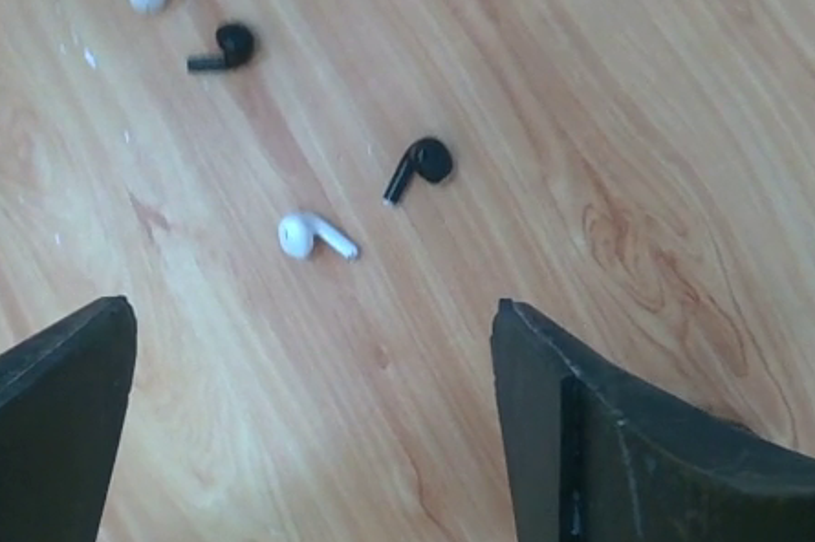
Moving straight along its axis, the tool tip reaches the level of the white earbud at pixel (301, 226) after 4.7 inches.
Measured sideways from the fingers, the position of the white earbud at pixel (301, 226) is 0.3 inches left.
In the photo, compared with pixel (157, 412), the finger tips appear higher.
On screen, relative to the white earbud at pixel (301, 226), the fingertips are lower.
